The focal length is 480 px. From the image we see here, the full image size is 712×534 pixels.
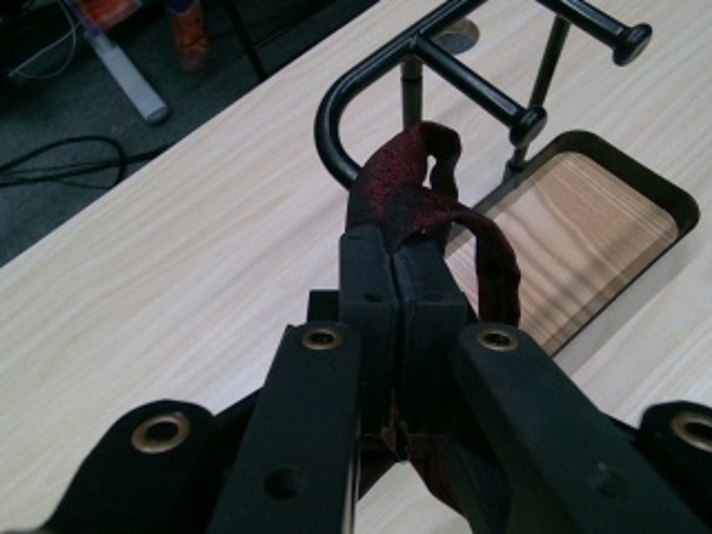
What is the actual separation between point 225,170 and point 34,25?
1748mm

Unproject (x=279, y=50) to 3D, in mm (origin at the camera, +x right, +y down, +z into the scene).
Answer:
(-220, -621, 1375)

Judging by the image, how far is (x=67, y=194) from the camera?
49.98 inches

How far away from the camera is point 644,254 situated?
0.305m

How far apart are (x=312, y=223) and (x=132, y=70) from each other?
4.301 ft

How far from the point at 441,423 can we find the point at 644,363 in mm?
251

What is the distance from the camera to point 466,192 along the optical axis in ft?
1.162

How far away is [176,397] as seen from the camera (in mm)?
314

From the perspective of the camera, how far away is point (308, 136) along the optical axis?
400 mm

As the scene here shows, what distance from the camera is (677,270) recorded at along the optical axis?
1.006 feet

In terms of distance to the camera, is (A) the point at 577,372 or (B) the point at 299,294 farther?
(B) the point at 299,294

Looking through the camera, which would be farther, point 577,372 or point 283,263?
point 283,263

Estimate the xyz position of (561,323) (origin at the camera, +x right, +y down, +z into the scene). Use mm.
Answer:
(124, 34, 292)

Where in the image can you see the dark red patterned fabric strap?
(410, 190)

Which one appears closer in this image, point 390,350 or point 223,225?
point 390,350

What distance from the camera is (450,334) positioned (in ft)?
0.279

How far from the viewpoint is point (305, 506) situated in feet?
0.158

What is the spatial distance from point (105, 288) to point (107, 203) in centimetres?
8.1
